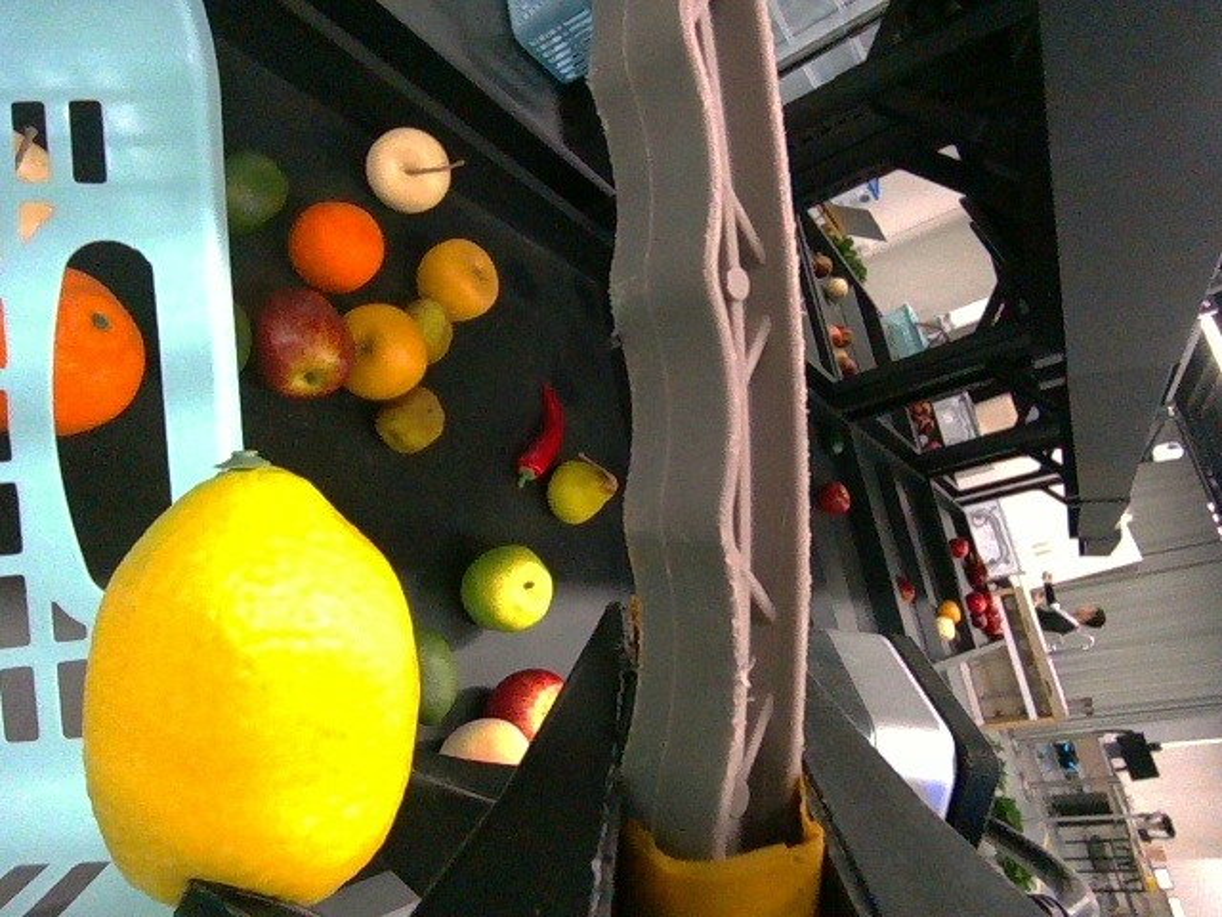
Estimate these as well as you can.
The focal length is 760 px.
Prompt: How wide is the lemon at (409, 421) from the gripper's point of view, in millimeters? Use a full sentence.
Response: The real width of the lemon at (409, 421) is roughly 59 millimeters.

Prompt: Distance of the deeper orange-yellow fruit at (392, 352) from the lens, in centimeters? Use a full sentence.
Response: The camera is separated from the deeper orange-yellow fruit at (392, 352) by 63.1 centimeters.

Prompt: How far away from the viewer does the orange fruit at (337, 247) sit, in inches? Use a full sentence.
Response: The orange fruit at (337, 247) sits 24.5 inches from the camera.

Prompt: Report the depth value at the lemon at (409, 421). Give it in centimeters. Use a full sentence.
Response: The lemon at (409, 421) appears at a camera distance of 66.5 centimeters.

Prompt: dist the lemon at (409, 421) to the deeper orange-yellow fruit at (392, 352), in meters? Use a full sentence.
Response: Taking depth into account, the lemon at (409, 421) and the deeper orange-yellow fruit at (392, 352) are 0.065 meters apart.

